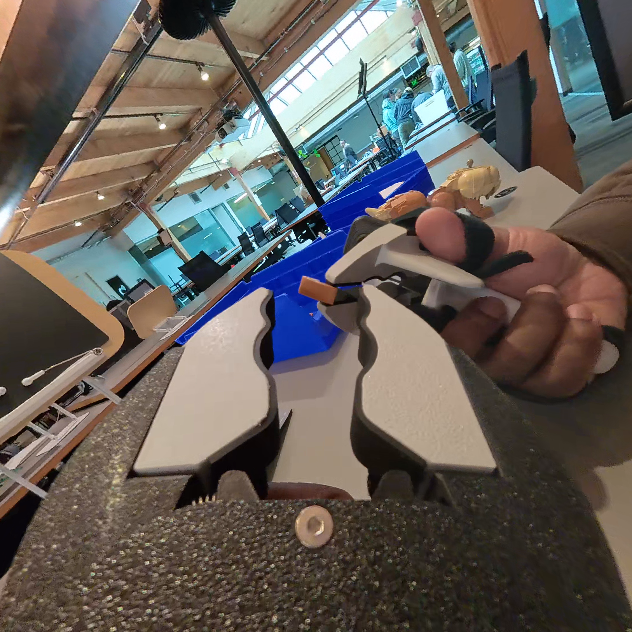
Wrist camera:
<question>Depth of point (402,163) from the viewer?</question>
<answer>Approx. 94.7cm.</answer>
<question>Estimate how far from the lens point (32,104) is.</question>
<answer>Approx. 248.4cm.</answer>
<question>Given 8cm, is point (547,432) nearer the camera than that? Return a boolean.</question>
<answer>False</answer>
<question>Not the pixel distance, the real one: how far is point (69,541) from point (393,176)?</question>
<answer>Approx. 108.2cm.</answer>
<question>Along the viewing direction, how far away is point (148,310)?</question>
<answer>Approx. 198.7cm.</answer>
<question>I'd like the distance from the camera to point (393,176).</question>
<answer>Approx. 98.0cm.</answer>
